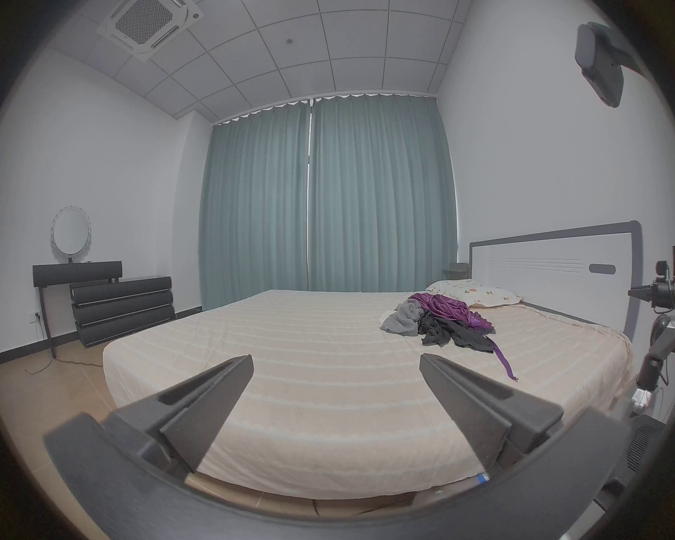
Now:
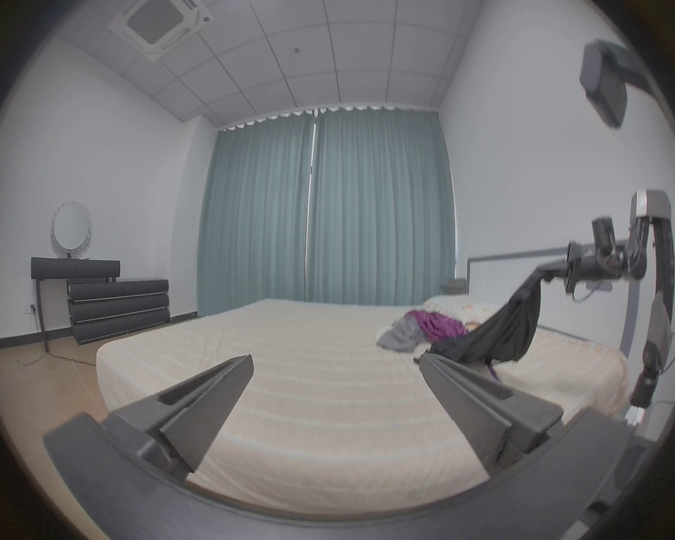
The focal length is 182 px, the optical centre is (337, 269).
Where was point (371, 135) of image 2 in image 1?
[367, 122]
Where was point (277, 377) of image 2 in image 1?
[283, 363]
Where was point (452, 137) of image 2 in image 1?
[450, 121]
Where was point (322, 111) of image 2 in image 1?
[317, 100]
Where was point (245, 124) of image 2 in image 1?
[239, 118]
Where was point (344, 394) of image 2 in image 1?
[350, 377]
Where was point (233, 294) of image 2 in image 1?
[236, 288]
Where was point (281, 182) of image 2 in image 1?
[278, 173]
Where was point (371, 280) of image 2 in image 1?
[373, 267]
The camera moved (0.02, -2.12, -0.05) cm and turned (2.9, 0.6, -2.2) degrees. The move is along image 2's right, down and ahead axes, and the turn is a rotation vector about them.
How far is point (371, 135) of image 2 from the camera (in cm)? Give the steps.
In image 1: (367, 122)
Lens distortion: too large to triangulate
Depth by eye ≈ 193.5 cm
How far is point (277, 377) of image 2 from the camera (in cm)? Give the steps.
In image 1: (283, 363)
Lens distortion: too large to triangulate
Depth by eye ≈ 46.0 cm
